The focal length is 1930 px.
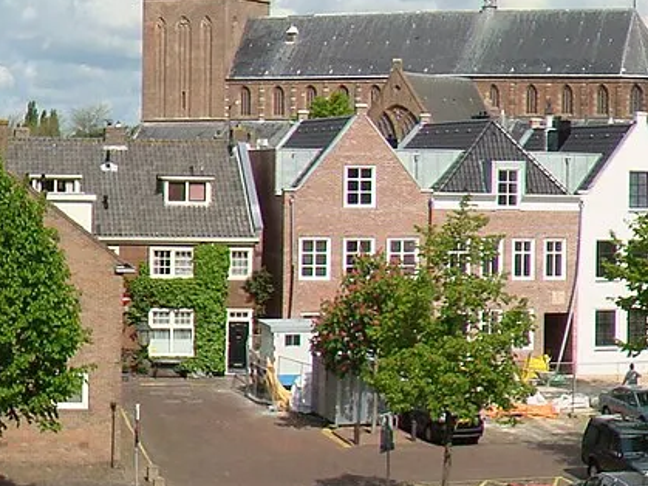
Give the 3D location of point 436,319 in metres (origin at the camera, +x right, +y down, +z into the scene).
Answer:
(1.98, 1.32, 33.57)

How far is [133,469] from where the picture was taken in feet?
132

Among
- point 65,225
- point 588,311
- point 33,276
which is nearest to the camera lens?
point 33,276

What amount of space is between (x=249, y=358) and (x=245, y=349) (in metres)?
0.84

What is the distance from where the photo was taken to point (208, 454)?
42698 mm

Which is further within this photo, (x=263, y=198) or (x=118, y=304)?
(x=263, y=198)

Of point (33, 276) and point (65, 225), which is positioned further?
point (65, 225)

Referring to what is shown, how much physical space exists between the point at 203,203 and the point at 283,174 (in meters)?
2.63

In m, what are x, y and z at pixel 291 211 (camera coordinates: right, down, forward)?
(-0.91, -0.94, 56.33)

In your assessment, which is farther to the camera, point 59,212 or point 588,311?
point 588,311

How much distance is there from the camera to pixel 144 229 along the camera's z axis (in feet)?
192

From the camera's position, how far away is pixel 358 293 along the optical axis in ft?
122

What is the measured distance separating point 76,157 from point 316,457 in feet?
75.0

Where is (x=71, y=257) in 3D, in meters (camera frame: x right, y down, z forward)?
(-5.13, 0.28, 40.14)

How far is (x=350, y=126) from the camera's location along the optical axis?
56.8 meters

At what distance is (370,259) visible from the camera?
37.4 metres

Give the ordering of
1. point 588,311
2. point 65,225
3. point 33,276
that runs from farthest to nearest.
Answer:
point 588,311
point 65,225
point 33,276

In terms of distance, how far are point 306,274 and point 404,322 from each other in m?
23.1

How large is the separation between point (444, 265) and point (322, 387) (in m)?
14.3

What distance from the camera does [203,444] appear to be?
44.0 m

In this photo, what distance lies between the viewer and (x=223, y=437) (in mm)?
45218

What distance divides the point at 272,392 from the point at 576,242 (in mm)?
10424

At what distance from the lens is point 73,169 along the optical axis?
62.1 meters
